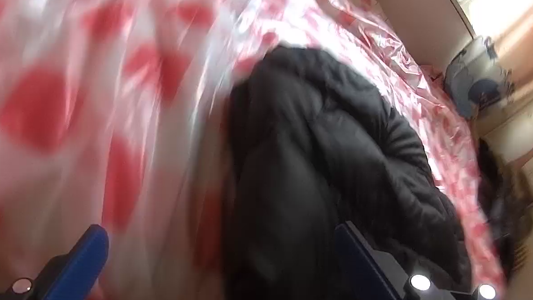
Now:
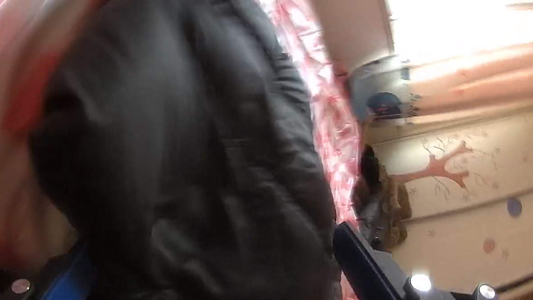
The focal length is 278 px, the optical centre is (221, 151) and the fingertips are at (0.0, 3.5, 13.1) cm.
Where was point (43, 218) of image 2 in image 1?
out of view
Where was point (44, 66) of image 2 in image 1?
[210, 205]
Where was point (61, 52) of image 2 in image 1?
[219, 190]
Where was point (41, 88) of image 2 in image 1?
[213, 225]
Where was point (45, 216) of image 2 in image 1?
out of view
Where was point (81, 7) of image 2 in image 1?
[216, 137]
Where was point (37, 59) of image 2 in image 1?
[203, 201]
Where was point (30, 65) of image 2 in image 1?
[199, 208]
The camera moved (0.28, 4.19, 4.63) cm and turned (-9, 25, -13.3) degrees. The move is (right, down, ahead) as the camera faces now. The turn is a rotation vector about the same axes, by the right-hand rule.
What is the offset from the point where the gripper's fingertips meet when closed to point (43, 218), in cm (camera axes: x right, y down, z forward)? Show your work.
In image 1: out of view, so can't triangulate
Depth ~ 11.2 cm
Right of the camera ~ -8.6 cm
Down from the camera ~ 3.3 cm
From the fingertips = (right, down, depth) - fingertips = (-8.6, 3.3, 11.2) - (0.0, 3.5, 13.1) = (-8.6, -0.2, -1.9) cm
Would the fingertips close on that exact spot? no
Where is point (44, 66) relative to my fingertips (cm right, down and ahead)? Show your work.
In image 1: (210, 205)
Lens distortion: too large to triangulate
Depth ~ 11.8 cm
Right of the camera ~ -9.2 cm
Down from the camera ~ -4.4 cm
From the fingertips = (right, down, depth) - fingertips = (-9.2, -4.4, 11.8) - (0.0, 3.5, 13.1) = (-9.2, -7.9, -1.3) cm
Would the fingertips close on that exact spot? no
